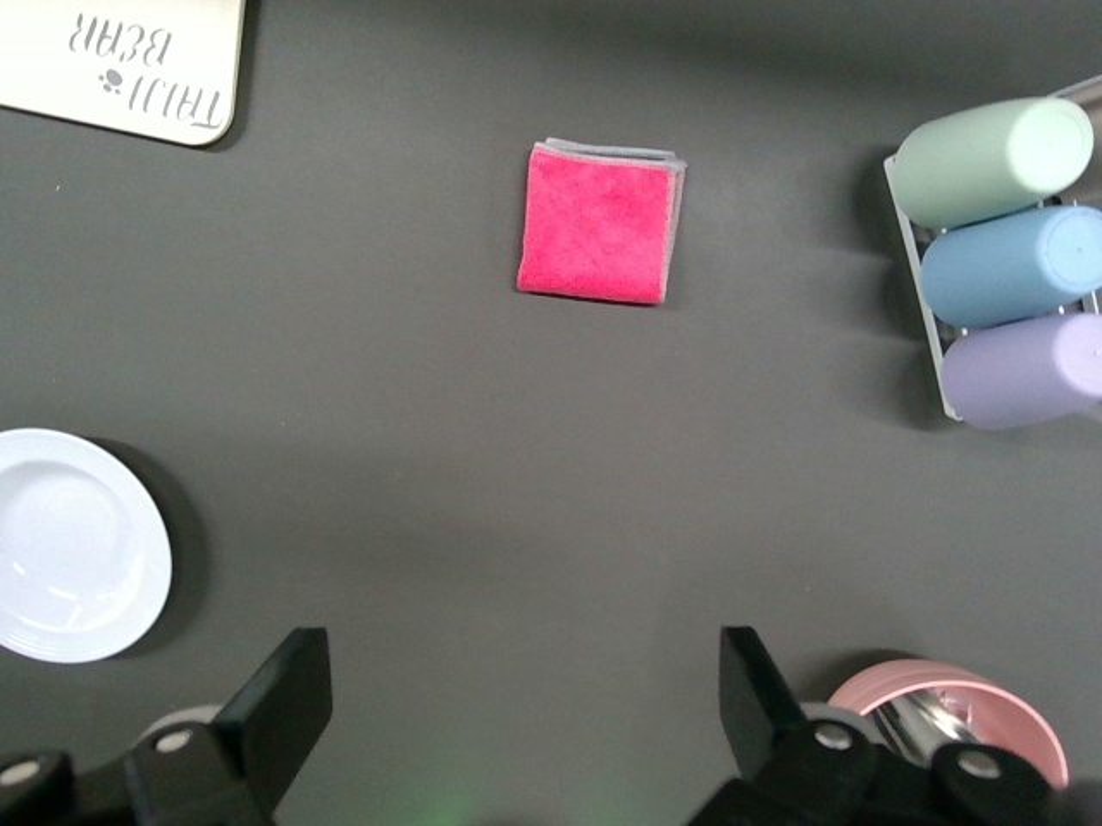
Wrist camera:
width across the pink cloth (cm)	12.0
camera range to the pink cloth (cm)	53.2
